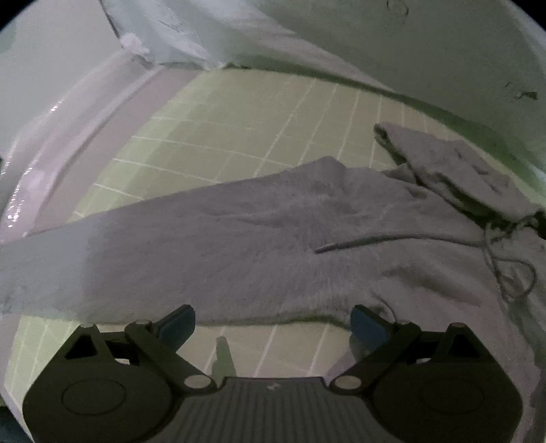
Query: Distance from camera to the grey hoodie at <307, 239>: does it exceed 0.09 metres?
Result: Yes.
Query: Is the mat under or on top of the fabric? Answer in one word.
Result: Under
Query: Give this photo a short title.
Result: Grey garment spread out
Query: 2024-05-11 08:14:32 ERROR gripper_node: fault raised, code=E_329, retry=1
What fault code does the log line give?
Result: E_329
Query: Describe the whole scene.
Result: A grey piece of clothing with a long sleeve stretched out to the left lies on a pale green mat with white grid lines. Pale, shiny panels stand along the top and left of the work area. A black gripper with teal fingertips reaches in from the bottom edge.
